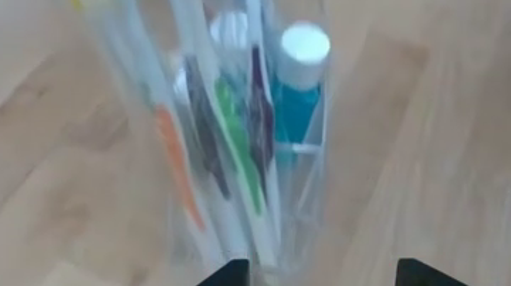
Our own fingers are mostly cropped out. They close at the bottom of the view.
### How far does the blue toothpaste tube @ (297, 77) sit to either side of the jaws? No need to be exact. Answer in a sentence.
Seen from the wrist camera, the blue toothpaste tube @ (297, 77) is offset from the fingertips by 2 mm to the left.

### Is the fingertip distance to the holder @ (226, 119) shorter than 100 mm? (yes/no)
yes

### Along the gripper's axis, how far is the blue toothpaste tube @ (297, 77) ahead of the jaws? No need to be exact. Answer in a sentence.
The forward offset of the blue toothpaste tube @ (297, 77) from the gripper's fingertips along the gripper's pointing direction is 120 mm.

